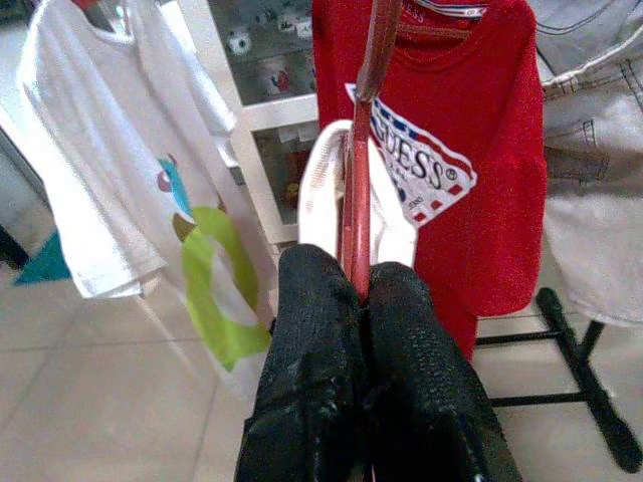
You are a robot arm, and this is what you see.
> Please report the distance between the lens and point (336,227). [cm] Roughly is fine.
13 cm.
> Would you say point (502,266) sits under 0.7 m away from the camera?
Yes.
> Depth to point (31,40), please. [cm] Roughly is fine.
34 cm.
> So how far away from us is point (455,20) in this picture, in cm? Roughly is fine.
34 cm.
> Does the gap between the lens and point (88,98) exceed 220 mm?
Yes.
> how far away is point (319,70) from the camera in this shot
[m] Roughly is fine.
0.54 m.
